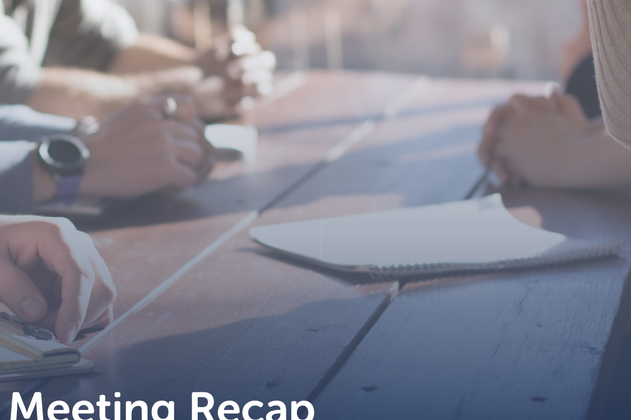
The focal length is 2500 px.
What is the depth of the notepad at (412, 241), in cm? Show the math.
Opposite edges: (251, 231), (619, 248)
Physical size ≈ 29.2 cm
Size in pixels = √((619 - 251)² + (248 - 231)²) = 368 px
Distance = focal length × physical size / size in pixels = 2500 × 29.2 / 368 = 198.4 cm
